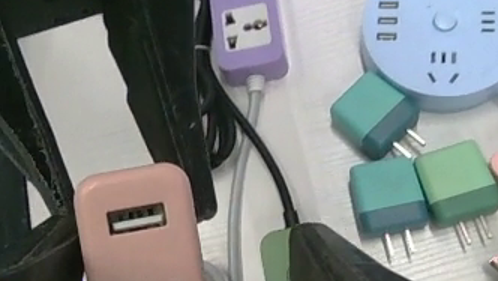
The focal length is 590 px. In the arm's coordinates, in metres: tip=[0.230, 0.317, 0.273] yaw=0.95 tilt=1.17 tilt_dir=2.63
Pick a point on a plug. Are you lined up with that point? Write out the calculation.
Plug: at (135, 211)
Spot straight below the gripper: (187, 226)
Error right in the image ≈ -0.005 m
Error up in the image ≈ -0.001 m
Image right, in the arm's axes = (cos(yaw), sin(yaw)) = (cos(0.95), sin(0.95)) = (0.582, 0.813)
Image up, in the arm's axes = (-sin(yaw), cos(yaw)) = (-0.813, 0.582)
Move = error right · image right + error up · image up = -0.005 · (0.582, 0.813) + (-0.001) · (-0.813, 0.582) = (-0.002, -0.005) m
Target = tip + move = (0.230, 0.317) + (-0.002, -0.005) = (0.228, 0.312) m
Distance to move = √((-0.002)² + (-0.005)²) = 0.005 m
Lined up (within 0.02 m)? 0.005 < 0.02, so yes
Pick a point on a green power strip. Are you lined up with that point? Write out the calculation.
Green power strip: at (276, 256)
Spot straight below the gripper: (187, 226)
Error right in the image ≈ -0.005 m (as if seen from straight overhead; perspective puts the point's pixel right of the landing spot)
Error up in the image ≈ 0.019 m (as if seen from straight overhead; perspective puts the point's pixel below the landing spot)
Image right, in the arm's axes = (cos(yaw), sin(yaw)) = (cos(0.95), sin(0.95)) = (0.582, 0.813)
Image up, in the arm's axes = (-sin(yaw), cos(yaw)) = (-0.813, 0.582)
Move = error right · image right + error up · image up = -0.005 · (0.582, 0.813) + 0.019 · (-0.813, 0.582) = (-0.018, 0.007) m
Target = tip + move = (0.230, 0.317) + (-0.018, 0.007) = (0.212, 0.324) m
Distance to move = √((-0.018)² + 0.007²) = 0.019 m
Lined up (within 0.02 m)? 0.019 < 0.02, so yes
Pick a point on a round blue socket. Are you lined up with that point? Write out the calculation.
Round blue socket: at (449, 18)
Spot straight below the gripper: (187, 226)
Error right in the image ≈ 0.115 m
Error up in the image ≈ 0.171 m
Image right, in the arm's axes = (cos(yaw), sin(yaw)) = (cos(0.95), sin(0.95)) = (0.582, 0.813)
Image up, in the arm's axes = (-sin(yaw), cos(yaw)) = (-0.813, 0.582)
Move = error right · image right + error up · image up = 0.115 · (0.582, 0.813) + 0.171 · (-0.813, 0.582) = (-0.072, 0.193) m
Target = tip + move = (0.230, 0.317) + (-0.072, 0.193) = (0.158, 0.510) m
Distance to move = √((-0.072)² + 0.193²) = 0.206 m
Lined up (within 0.02 m)? 0.206 ≥ 0.02, so no
